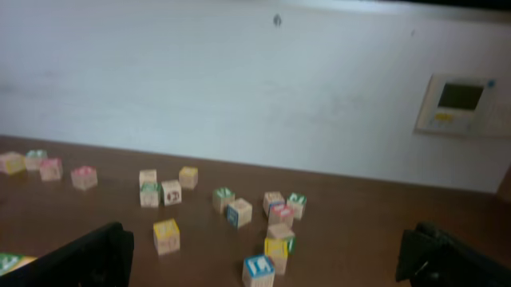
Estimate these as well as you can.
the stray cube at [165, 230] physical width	3.3 cm
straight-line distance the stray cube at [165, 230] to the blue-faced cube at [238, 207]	11.9 cm
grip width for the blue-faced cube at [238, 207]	4.1 cm
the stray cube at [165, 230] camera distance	35.9 cm
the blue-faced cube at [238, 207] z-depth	42.5 cm
